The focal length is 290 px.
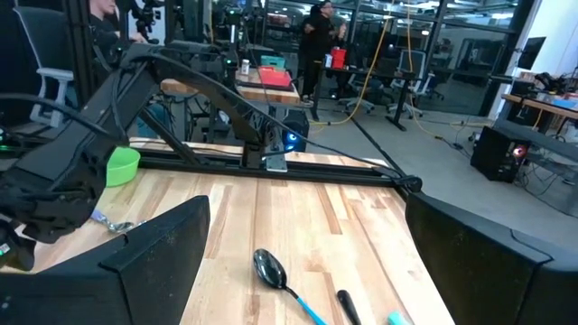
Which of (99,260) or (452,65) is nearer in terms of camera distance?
(99,260)

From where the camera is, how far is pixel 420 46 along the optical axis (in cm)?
457.2

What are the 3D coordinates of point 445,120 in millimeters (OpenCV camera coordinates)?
(2655, -681, 4912)

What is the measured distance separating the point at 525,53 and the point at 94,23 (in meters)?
4.411

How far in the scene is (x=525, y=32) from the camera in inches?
173.75

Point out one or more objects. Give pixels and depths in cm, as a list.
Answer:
- spoon (272, 270): 42.2 cm

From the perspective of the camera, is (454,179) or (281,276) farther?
(454,179)

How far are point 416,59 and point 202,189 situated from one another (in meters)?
4.639

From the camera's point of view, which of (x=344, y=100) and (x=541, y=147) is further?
(x=344, y=100)

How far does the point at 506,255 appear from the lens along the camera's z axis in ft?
0.227

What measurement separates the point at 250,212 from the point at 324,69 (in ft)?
12.142

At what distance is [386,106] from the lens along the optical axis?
194.64 inches

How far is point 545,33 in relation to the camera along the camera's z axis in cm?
392.0

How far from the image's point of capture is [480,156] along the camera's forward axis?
3237 mm

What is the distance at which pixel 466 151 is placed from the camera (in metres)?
3.837

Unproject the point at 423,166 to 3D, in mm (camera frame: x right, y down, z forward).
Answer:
(1470, 59, 3182)

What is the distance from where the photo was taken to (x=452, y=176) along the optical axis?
9.996 ft

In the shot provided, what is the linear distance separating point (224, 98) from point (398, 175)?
51.1cm
